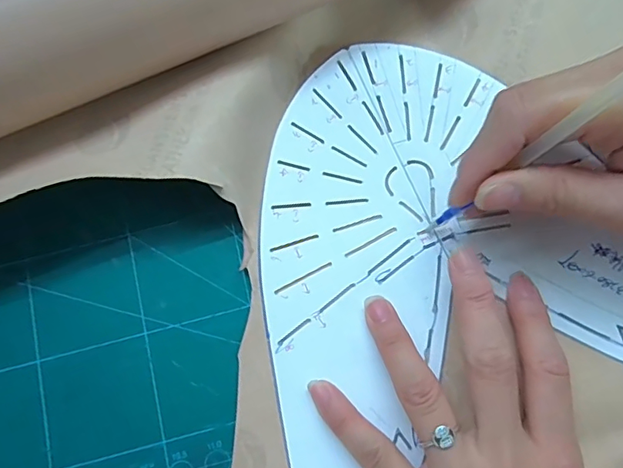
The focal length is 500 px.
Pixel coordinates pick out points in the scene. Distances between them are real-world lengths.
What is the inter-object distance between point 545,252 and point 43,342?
241 mm

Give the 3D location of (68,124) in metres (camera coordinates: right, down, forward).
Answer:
(-0.114, -0.051, 0.256)

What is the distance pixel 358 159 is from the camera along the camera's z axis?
0.255m

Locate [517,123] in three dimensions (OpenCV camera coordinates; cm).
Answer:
(7.5, -4.0, 18.2)

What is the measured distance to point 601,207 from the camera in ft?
0.595

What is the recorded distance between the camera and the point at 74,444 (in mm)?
227

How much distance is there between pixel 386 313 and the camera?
0.226 meters

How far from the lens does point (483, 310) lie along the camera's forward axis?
0.663ft

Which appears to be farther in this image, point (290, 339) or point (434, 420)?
point (290, 339)

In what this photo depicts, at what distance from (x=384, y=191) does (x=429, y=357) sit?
84 mm

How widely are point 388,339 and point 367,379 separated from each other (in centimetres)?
2.3

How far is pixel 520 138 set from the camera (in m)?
0.183

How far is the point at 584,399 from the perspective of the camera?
0.211 m

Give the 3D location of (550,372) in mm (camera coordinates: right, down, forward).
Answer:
(99, 57, 196)

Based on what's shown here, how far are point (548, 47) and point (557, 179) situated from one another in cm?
10.4

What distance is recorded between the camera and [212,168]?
0.234m

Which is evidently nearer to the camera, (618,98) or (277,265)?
(618,98)

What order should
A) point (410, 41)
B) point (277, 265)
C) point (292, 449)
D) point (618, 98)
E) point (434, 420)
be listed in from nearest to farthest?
point (618, 98)
point (434, 420)
point (292, 449)
point (277, 265)
point (410, 41)

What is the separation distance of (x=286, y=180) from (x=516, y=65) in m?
0.131

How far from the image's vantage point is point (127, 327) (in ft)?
0.797

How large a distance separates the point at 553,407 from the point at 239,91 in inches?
7.70

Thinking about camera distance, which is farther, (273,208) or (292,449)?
(273,208)

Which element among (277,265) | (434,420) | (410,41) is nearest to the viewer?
(434,420)
